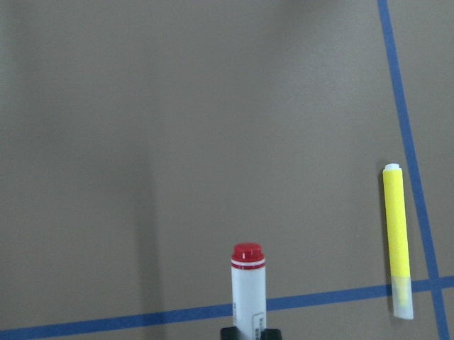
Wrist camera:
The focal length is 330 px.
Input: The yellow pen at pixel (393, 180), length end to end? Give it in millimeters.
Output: It comes to about 139 mm.
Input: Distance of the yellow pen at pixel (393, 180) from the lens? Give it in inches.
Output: Maybe 11.8 in.
